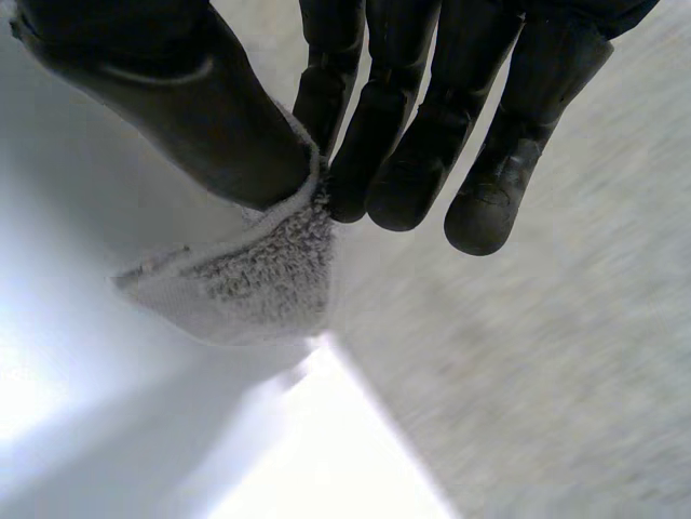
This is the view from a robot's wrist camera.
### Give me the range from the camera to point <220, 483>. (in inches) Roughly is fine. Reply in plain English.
The camera is 14 inches from point <220, 483>.

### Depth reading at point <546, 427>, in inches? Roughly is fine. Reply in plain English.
About 20 inches.

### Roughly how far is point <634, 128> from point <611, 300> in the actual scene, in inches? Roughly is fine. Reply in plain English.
Just about 7 inches.

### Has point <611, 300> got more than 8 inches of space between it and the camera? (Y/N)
Y

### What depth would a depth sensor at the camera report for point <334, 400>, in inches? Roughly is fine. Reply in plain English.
It's 20 inches away.

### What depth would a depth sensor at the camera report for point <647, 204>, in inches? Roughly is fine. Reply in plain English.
Depth: 18 inches.

